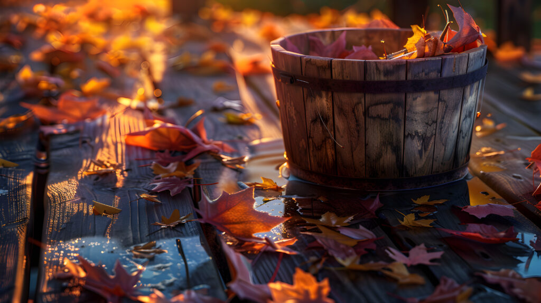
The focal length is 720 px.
Relative to the camera, the point at x=370, y=92 sits at a depth of 87.9 centimetres.
The camera is separated from the wooden bucket at x=376, y=117 by 89.7 centimetres.
Given the autumn leaf at x=177, y=139 and the orange leaf at x=238, y=214, the farther one from the lens is the autumn leaf.
The depth of the point at x=307, y=126 is 94.5 centimetres.
Measured point to point, the autumn leaf at x=177, y=139 and the orange leaf at x=238, y=214 are 26.5 centimetres apart.
The point at x=421, y=41 sits 88.3 centimetres from the camera.
